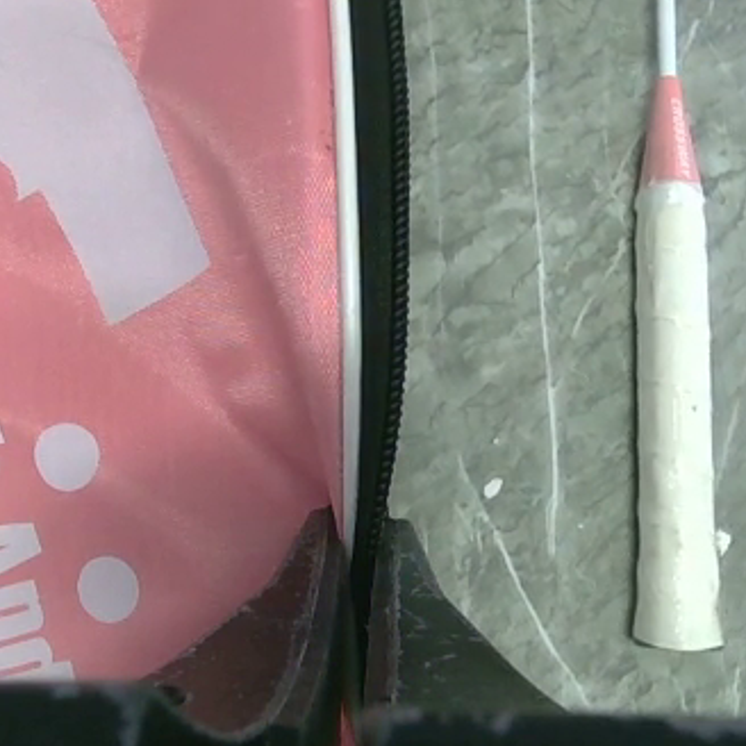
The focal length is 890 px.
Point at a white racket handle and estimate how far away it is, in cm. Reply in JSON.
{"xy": [674, 617], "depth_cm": 30.4}
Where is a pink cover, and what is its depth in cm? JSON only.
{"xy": [12, 253], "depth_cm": 16.9}
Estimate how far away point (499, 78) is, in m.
0.31
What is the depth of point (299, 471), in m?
0.15
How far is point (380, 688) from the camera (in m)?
0.08
